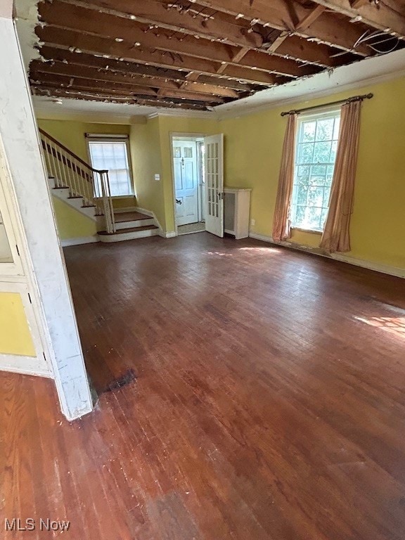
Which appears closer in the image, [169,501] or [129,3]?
[169,501]

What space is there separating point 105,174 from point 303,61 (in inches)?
176

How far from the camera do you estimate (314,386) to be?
2107 mm

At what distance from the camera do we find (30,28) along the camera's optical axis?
232cm

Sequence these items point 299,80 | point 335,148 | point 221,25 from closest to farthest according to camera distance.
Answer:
point 221,25
point 299,80
point 335,148

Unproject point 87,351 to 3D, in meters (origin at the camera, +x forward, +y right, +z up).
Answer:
(2.59, -1.04, -0.74)

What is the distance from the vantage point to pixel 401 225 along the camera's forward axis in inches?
154

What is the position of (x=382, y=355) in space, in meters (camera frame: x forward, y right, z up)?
(2.44, 1.54, -0.73)

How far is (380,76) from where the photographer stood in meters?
3.71

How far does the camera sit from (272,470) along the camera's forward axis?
153cm

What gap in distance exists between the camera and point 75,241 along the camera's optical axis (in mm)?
6301

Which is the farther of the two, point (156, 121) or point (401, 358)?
point (156, 121)

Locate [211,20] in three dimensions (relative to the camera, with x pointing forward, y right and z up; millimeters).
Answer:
(2426, 81, 2115)

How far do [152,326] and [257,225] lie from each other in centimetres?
402

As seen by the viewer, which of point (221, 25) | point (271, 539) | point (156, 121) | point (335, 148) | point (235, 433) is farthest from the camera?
point (156, 121)

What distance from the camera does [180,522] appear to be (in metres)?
1.30

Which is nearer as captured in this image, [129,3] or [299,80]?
[129,3]

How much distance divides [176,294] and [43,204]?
238cm

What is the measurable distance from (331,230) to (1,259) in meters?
4.45

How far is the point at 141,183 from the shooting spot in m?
7.49

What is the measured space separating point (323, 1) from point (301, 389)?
2801mm

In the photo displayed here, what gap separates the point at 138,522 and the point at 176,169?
7164 mm

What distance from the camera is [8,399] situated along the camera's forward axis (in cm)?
204
